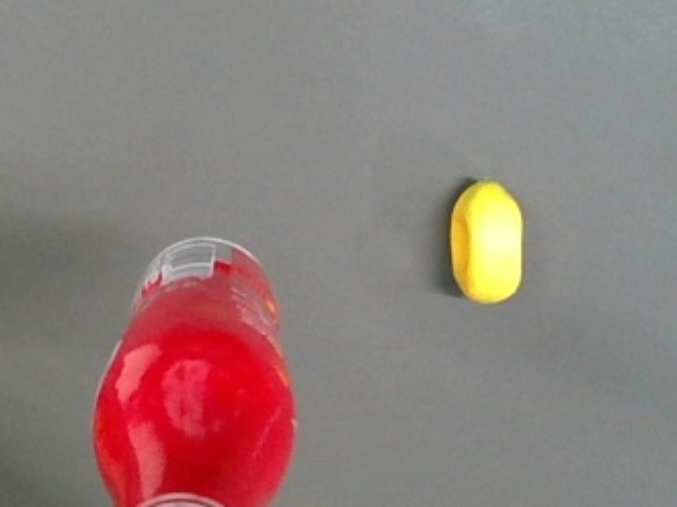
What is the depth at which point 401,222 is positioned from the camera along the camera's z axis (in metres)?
0.59

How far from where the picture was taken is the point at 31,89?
523 mm

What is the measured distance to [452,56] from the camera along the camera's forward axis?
1.824ft

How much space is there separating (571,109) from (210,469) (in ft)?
1.59

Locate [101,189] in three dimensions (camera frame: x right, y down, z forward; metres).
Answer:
(-0.168, -0.046, 0.550)

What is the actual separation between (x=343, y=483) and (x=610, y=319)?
9.64 inches

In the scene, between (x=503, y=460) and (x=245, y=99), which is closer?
(x=245, y=99)

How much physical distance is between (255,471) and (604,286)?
0.51 metres

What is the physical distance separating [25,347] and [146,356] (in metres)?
0.45

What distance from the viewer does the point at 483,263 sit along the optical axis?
55.5cm

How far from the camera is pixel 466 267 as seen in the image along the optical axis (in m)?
0.56

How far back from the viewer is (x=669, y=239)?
0.62 m

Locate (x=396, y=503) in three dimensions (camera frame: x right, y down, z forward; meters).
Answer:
(0.049, 0.211, 0.665)

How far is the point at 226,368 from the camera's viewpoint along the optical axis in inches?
6.93

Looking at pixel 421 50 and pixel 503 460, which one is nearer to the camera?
pixel 421 50

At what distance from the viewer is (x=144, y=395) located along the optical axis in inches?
6.66

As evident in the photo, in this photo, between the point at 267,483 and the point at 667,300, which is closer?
the point at 267,483

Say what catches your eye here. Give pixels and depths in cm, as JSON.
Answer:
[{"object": "bottle", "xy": [195, 411], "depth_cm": 16.4}]
